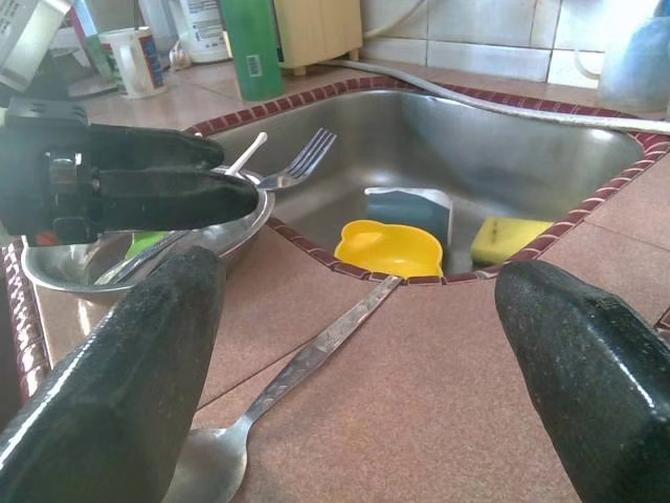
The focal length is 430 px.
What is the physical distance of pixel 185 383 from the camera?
2.96 inches

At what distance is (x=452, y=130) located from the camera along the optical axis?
1.737 ft

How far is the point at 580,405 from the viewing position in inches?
2.68

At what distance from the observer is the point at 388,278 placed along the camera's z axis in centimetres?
22.7

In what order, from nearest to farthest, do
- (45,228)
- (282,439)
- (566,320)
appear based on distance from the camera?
(566,320)
(282,439)
(45,228)

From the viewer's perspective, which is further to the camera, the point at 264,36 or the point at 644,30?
the point at 264,36

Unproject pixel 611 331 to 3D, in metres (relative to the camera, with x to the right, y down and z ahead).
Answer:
(0.043, 0.013, 0.064)

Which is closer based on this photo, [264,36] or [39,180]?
[39,180]

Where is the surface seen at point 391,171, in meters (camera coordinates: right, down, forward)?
(0.086, -0.111, 0.628)

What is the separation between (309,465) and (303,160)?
192 mm

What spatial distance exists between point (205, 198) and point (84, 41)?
83.2 cm

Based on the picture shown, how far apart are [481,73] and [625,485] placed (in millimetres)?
586

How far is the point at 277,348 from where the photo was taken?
7.68 inches

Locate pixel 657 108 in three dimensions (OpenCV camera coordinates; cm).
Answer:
(29.5, -12.5, 38.1)

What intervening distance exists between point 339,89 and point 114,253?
16.86 inches

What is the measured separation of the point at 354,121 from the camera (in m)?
0.608

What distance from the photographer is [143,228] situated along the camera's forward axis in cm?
19.7

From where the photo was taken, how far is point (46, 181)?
6.91 inches

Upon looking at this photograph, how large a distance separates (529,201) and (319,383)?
1.313ft

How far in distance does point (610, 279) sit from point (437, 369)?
0.354 ft

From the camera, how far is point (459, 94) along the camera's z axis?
0.503m

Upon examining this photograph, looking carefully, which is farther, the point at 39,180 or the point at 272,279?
the point at 272,279

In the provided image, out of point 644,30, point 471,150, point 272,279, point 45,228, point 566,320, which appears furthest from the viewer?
point 471,150
